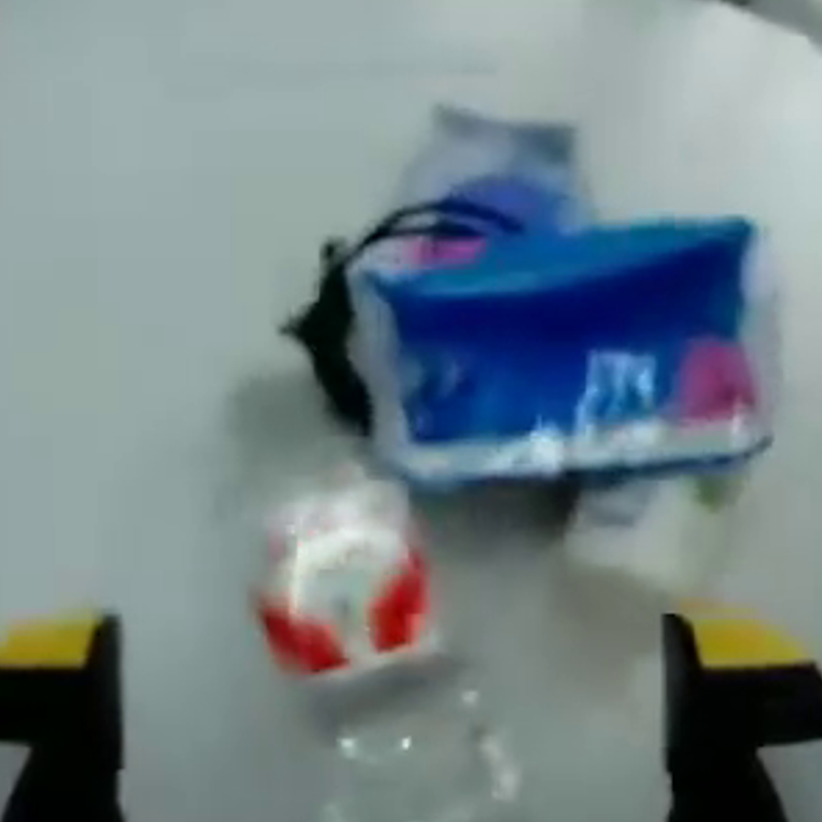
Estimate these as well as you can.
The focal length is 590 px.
(1) open gripper how much for the blue pouch seen at 590,351? I need it in millimeters. Reply in plain English.
Solution: 75 mm, roughly.
(2) How far off is the blue pouch seen at 590,351 from whoever took this picture? I need it in millimeters. Reply in plain English.
Solution: 184 mm from the camera.
